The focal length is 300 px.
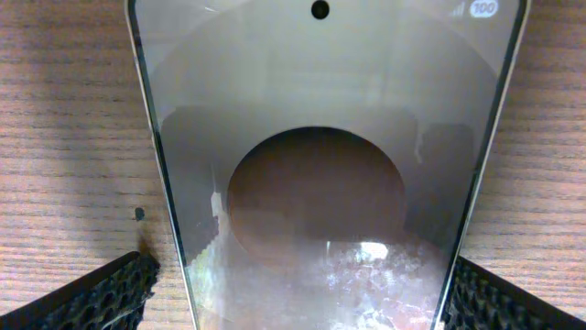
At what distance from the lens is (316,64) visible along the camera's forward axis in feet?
0.212

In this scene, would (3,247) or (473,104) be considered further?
(3,247)

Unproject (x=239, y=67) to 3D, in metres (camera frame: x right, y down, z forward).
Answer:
(-0.012, -0.022, 0.065)

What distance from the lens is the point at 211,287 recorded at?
0.305 ft

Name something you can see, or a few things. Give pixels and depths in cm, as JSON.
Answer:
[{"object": "phone", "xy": [315, 183], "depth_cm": 7.7}, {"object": "tabletop", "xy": [63, 137], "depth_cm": 7.7}]

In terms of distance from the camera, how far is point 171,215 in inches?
3.26

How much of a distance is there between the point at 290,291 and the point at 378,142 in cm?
5.3

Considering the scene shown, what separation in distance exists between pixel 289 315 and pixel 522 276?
76 millimetres

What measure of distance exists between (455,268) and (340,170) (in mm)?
48

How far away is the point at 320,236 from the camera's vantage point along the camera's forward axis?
8.3cm

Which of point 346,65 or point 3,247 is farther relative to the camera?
point 3,247

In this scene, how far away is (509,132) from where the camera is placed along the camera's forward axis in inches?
2.92

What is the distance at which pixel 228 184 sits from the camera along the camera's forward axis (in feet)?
0.255

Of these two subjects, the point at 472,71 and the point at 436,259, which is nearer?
the point at 472,71

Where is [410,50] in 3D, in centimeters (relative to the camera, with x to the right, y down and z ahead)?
(2.5, -2.4, 6.3)

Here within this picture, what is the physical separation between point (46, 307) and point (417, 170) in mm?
88

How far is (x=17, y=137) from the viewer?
0.078 m

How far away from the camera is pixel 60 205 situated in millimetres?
86
